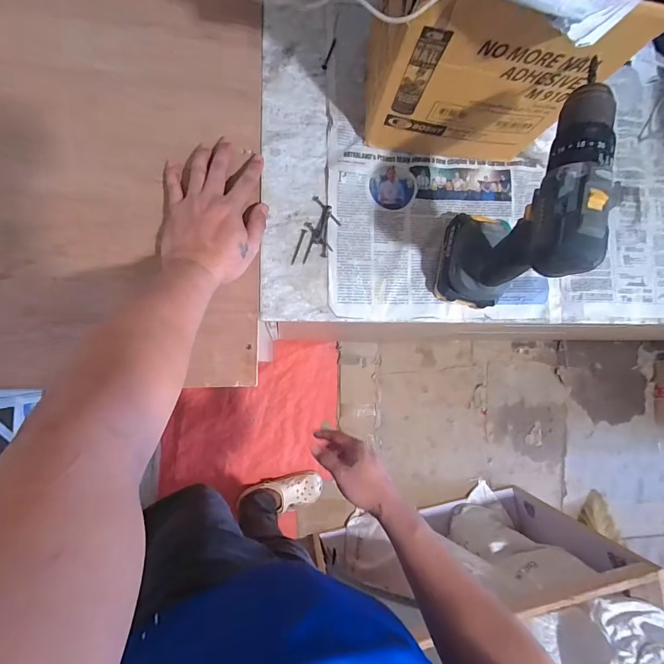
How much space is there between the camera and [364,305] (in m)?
0.495

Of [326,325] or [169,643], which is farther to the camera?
[326,325]

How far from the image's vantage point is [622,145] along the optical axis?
1.784 ft

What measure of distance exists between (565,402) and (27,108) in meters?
1.761

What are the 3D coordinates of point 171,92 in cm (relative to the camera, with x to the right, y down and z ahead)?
(-20.8, -31.1, 48.8)

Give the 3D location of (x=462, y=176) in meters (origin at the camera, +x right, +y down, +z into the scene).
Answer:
(0.181, -0.216, 0.521)

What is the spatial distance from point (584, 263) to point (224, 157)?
0.399 metres

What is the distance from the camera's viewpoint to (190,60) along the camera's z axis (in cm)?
49.2

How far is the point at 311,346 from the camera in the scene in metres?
1.387

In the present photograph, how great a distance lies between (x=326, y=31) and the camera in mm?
513

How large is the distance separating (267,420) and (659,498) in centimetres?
161.7

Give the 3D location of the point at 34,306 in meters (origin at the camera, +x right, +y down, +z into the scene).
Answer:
(-0.349, -0.030, 0.440)

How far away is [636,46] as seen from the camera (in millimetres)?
322

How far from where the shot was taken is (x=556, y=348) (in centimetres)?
150.0

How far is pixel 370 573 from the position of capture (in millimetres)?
1223

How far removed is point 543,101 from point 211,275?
0.408m

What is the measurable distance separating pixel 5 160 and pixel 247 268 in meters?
0.311

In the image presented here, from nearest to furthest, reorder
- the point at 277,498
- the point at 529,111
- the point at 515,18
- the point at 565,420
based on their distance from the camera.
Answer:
the point at 515,18
the point at 529,111
the point at 277,498
the point at 565,420

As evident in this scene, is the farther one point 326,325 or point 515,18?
point 326,325

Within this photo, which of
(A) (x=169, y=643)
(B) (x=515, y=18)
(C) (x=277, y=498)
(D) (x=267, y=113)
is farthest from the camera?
(C) (x=277, y=498)

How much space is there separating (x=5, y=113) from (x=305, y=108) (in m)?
0.360

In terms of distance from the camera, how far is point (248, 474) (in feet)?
4.348
